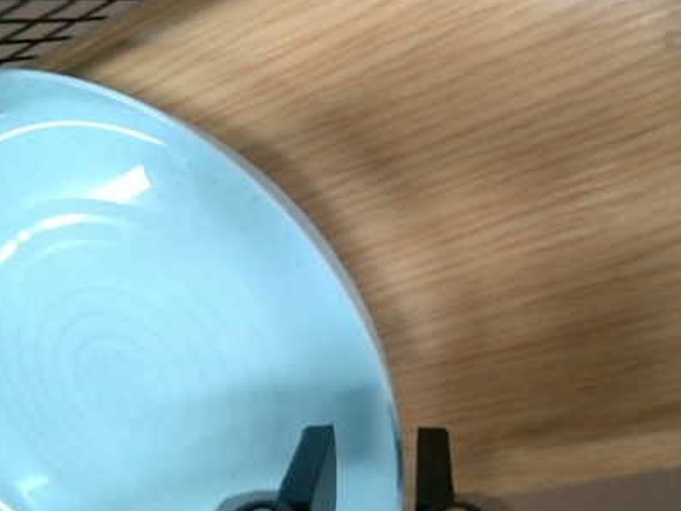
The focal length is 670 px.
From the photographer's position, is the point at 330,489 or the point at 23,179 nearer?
the point at 330,489

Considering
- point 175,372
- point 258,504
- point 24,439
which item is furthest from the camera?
point 24,439

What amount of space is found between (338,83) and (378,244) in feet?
0.132

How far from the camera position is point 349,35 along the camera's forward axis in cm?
15.0

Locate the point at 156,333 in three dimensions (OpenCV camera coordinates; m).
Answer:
(-0.050, 0.021, 0.192)

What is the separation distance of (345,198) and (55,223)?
0.272 ft

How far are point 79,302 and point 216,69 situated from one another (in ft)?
0.265

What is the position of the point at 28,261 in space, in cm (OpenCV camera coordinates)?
(-8.8, 0.1, 20.1)

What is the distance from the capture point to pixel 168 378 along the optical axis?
0.645ft

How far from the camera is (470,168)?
15.0cm

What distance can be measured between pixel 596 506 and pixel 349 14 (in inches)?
12.07

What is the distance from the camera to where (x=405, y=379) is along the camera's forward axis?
0.176 metres

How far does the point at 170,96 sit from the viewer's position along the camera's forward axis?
172 mm

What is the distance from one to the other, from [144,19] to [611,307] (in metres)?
0.133

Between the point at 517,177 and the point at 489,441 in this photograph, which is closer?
the point at 517,177

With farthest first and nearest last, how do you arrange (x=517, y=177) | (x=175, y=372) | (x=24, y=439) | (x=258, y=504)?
(x=24, y=439), (x=175, y=372), (x=517, y=177), (x=258, y=504)

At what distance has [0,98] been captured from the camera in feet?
0.556

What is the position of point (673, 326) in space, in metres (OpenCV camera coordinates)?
(0.076, 0.017, 0.145)

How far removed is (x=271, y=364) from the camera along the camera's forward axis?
0.177m

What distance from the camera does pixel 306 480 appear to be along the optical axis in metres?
0.137

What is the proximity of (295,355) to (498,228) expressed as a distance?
0.060 m

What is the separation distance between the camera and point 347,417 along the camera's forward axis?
0.544ft
